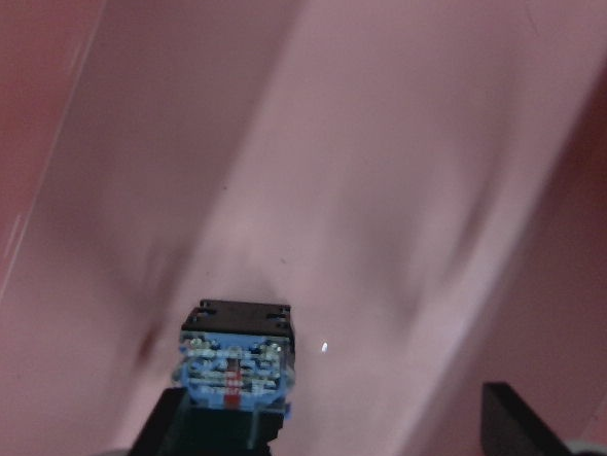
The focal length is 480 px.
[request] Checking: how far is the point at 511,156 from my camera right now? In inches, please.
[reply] approx. 6.4in
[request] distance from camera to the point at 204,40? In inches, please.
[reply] approx. 6.0in
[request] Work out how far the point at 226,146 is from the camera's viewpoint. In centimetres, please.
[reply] approx. 16.0cm
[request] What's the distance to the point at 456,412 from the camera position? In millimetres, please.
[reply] approx. 180mm
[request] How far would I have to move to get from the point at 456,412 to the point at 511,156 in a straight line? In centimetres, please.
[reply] approx. 9.6cm
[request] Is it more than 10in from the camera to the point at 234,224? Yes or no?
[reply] no
